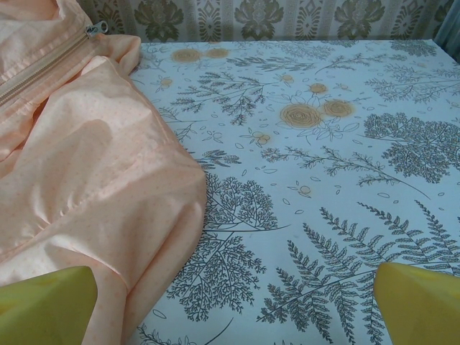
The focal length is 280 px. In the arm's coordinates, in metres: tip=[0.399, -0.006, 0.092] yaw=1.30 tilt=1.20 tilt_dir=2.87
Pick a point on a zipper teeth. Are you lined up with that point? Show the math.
Zipper teeth: pixel (11, 93)
Going straight down, the gripper lands at: (237, 339)
Gap right in the image ≈ -0.183 m
Gap up in the image ≈ 0.171 m
Image right, in the arm's axes = (cos(yaw), sin(yaw)) = (cos(1.30), sin(1.30)) = (0.267, 0.964)
Image up, in the arm's axes = (-sin(yaw), cos(yaw)) = (-0.964, 0.267)
Move = gap right × image right + gap up × image up = -0.183 × (0.267, 0.964) + 0.171 × (-0.964, 0.267) = (-0.214, -0.131) m
New position = tip + move = (0.399, -0.006) + (-0.214, -0.131) = (0.185, -0.137) m
Length of the move = √((-0.214)² + (-0.131)²) = 0.251 m
Lined up (within 0.02 m)? 0.251 ≥ 0.02, so no
